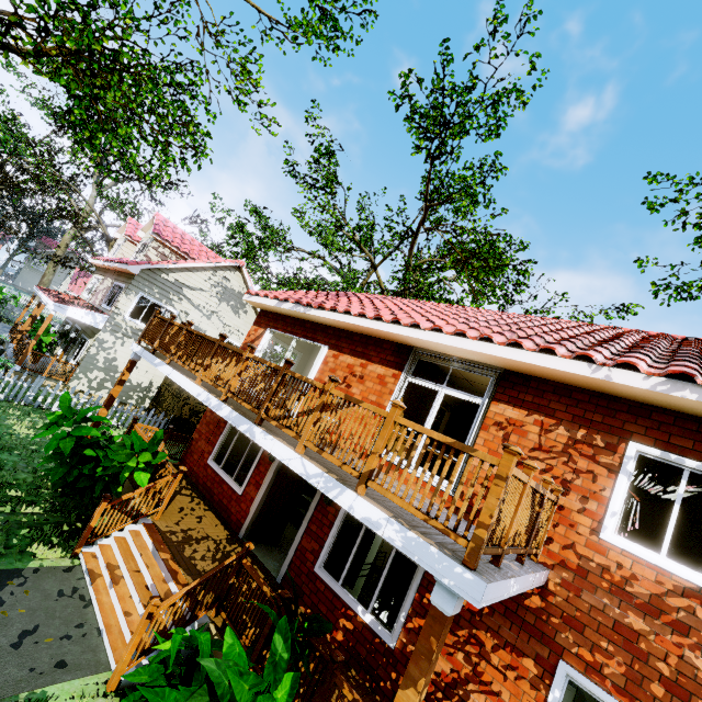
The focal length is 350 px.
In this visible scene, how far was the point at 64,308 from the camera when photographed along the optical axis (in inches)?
583

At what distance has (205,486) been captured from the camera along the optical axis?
32.8 feet

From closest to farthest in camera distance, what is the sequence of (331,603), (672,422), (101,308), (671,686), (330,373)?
1. (671,686)
2. (672,422)
3. (331,603)
4. (330,373)
5. (101,308)

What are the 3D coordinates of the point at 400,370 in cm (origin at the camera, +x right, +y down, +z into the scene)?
(111, 43, 778)

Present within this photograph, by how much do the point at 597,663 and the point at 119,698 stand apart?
605 cm

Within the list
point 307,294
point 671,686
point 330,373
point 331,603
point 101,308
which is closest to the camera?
point 671,686

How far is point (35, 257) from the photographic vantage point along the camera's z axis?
53.8 meters

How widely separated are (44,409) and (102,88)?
1110cm

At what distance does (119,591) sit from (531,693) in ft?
20.7

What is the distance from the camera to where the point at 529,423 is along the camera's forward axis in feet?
19.2

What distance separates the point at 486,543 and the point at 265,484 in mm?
6588

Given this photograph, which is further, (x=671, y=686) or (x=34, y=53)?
(x=34, y=53)

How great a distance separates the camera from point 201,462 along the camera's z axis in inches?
417

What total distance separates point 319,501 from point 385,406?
8.21ft

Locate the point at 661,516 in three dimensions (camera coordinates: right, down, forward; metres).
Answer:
(5.15, 2.73, 5.81)

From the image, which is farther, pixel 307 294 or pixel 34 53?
pixel 307 294

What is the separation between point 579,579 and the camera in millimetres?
4711

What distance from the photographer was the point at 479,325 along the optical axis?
783cm

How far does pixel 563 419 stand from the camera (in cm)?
559

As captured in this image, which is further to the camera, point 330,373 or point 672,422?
point 330,373

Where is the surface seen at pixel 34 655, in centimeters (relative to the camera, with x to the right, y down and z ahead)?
(-411, 396, 456)

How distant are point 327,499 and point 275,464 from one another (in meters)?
1.94

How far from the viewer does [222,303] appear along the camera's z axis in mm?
19562
